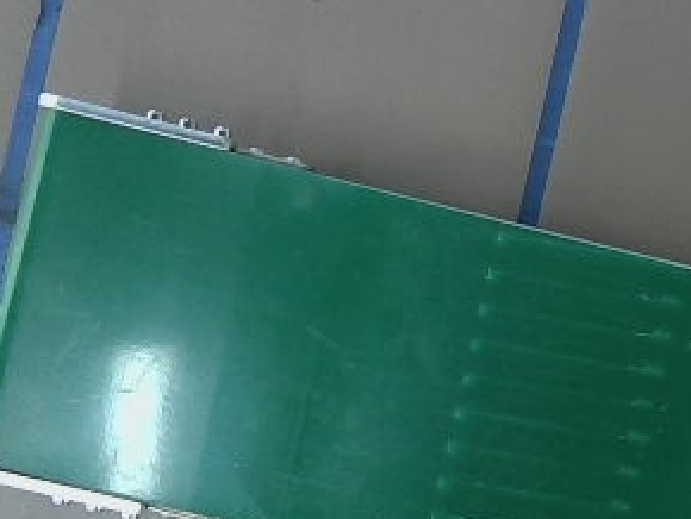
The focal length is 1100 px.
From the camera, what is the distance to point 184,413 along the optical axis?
0.459 meters

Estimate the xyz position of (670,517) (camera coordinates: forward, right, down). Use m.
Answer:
(0.441, 0.135, 0.107)

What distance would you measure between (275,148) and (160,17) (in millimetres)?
82

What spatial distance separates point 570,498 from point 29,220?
0.251m

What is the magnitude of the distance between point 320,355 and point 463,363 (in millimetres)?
59

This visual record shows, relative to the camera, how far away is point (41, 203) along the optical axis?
18.48 inches

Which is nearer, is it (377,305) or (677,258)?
(377,305)

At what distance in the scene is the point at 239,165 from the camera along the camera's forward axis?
1.522ft

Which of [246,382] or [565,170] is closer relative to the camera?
[246,382]

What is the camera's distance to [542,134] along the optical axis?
0.531 metres

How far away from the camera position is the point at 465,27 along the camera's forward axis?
0.536m

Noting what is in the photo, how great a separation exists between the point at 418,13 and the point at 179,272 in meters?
0.177

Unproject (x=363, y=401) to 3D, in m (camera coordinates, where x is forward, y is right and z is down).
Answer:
(0.454, 0.007, 0.059)

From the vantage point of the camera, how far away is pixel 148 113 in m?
0.508

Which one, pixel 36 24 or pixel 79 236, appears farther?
pixel 36 24

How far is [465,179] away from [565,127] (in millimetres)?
54

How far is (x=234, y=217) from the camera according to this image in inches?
18.23

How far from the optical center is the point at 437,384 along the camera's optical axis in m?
0.452

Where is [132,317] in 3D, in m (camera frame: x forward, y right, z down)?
(0.464, -0.087, 0.024)

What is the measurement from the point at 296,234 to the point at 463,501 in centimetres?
13.0

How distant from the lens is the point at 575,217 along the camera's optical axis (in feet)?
1.728
